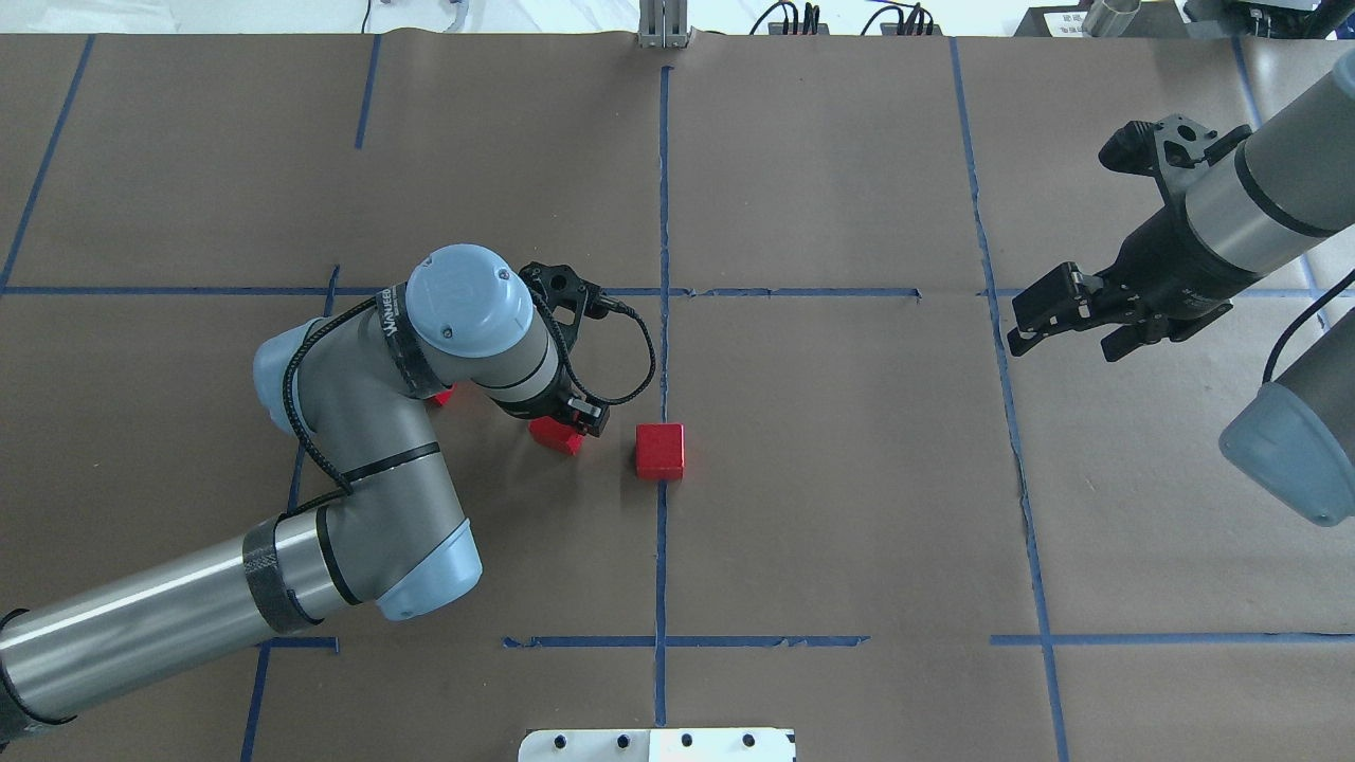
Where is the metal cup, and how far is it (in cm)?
(1106, 18), 107.6 cm
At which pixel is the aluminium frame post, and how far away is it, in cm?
(663, 23), 99.0 cm
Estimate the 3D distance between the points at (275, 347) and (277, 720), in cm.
43.5
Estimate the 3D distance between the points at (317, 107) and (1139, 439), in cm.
110.2
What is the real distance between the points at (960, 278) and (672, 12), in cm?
50.7
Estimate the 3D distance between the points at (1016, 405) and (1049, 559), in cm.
17.3
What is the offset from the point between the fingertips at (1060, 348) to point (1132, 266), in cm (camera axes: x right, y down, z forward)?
-1.0, -5.2, -11.6
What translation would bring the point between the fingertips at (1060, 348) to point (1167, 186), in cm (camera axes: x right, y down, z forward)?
-0.4, -10.0, -14.5
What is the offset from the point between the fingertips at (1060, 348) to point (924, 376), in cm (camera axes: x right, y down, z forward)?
-3.9, 2.2, 23.1
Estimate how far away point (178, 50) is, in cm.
102.6
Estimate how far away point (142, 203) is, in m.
0.93
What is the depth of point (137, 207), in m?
0.93
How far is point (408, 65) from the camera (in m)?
1.01
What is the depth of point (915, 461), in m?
0.82
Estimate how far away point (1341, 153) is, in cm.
38.7
